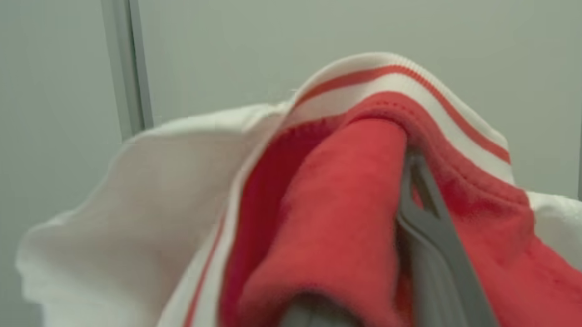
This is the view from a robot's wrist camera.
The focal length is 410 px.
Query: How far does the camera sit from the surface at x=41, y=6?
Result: about 79.4 centimetres
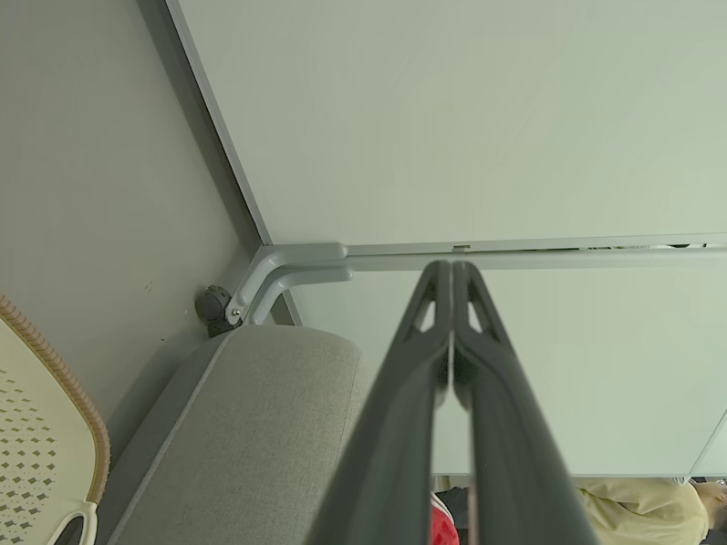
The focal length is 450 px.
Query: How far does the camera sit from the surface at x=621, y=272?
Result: about 89.4 centimetres
